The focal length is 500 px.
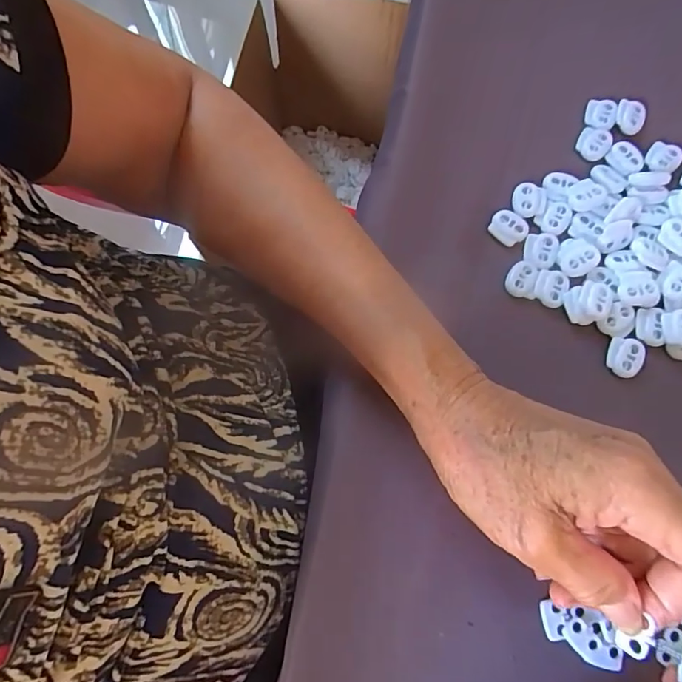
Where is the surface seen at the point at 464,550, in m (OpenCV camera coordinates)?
(0.064, 0.109, 0.258)

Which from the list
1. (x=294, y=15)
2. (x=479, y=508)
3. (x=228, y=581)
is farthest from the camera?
(x=294, y=15)

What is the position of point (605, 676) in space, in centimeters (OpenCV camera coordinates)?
(12.7, 16.1, 23.8)

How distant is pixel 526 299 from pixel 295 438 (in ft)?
0.52

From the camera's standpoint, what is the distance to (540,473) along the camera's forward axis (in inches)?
7.30

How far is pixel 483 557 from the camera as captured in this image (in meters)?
0.26

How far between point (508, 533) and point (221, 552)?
141 mm

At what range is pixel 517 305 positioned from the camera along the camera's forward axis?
288mm

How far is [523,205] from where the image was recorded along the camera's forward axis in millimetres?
297

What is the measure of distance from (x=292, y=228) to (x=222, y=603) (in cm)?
19.0

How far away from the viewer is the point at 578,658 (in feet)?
0.79

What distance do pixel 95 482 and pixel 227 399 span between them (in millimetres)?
98

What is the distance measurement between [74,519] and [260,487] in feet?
0.35

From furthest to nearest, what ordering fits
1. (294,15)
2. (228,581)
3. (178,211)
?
(294,15), (178,211), (228,581)

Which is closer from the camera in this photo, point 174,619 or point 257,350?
point 174,619

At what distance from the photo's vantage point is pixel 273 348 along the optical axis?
0.32 m

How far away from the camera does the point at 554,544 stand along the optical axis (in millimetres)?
185

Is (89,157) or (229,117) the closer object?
(89,157)

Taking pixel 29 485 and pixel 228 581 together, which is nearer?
pixel 29 485

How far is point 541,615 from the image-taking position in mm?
245

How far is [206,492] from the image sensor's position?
0.25 m

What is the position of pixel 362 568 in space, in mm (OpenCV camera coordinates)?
(11, 120, 262)

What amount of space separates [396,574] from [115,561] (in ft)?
0.45
